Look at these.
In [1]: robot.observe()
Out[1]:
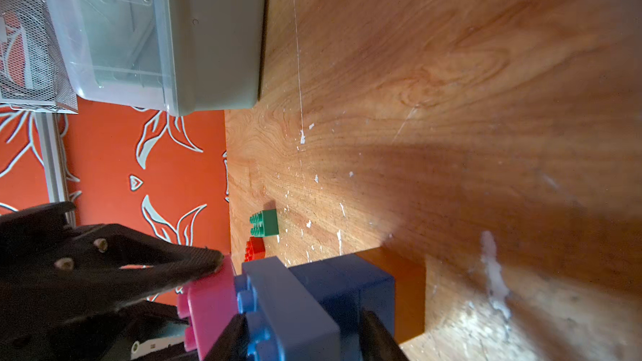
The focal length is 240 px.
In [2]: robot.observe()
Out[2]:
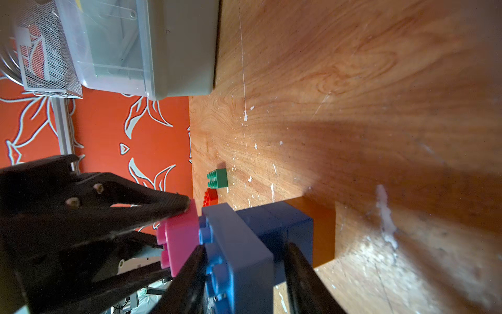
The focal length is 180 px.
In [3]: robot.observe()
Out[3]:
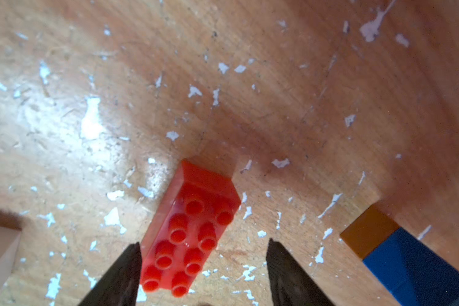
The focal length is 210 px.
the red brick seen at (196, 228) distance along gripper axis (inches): 0.3
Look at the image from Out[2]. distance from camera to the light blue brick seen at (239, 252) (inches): 3.0
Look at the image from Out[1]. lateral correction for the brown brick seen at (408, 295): right
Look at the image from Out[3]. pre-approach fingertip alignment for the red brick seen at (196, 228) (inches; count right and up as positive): -0.2, 0.3
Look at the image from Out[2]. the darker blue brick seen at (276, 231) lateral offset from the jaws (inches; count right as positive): 0.6
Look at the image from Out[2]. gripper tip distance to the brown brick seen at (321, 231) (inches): 1.9
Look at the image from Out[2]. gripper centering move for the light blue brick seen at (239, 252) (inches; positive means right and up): -0.1, 0.7
